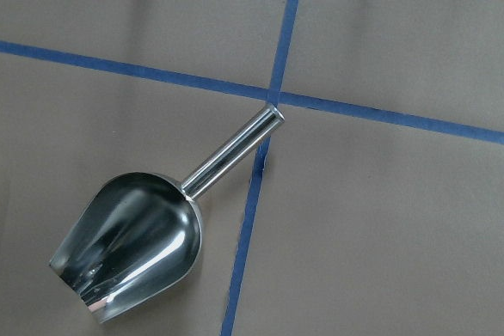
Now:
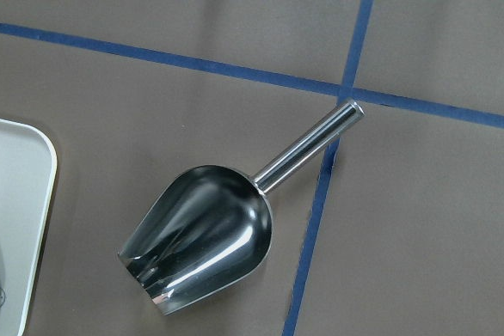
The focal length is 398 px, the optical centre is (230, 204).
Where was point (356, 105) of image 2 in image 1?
[276, 110]
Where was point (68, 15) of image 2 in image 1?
out of view
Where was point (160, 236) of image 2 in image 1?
[91, 244]
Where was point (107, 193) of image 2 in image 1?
[38, 202]
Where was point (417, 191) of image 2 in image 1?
[344, 191]
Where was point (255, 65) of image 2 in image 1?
[184, 70]
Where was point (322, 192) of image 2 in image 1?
[255, 195]
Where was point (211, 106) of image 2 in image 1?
[141, 111]
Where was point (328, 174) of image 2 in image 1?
[259, 176]
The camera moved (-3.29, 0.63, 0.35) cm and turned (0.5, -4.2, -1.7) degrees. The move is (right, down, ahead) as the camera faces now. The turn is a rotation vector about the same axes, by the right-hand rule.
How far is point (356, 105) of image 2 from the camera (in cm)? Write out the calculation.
In image 1: (276, 110)
Lens distortion: small
Without the rotation = (276, 110) rotated by (-0.5, 4.2, 1.7) degrees = (309, 114)
Disparity in x = 309 - 356 = -47 px
Pixels from centre = 309 - 230 = 79 px
Depth = (focal length * move right - pixels from centre * move ahead) / disparity = (398 * (-3.29) - 79 * 0.35) / (-47) = (-1309.42 - 27.65) / (-47) = -1337.07 / (-47) = 28.4 cm
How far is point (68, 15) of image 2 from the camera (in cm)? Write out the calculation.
In image 1: out of view, so can't triangulate
Depth ~ 37.1 cm
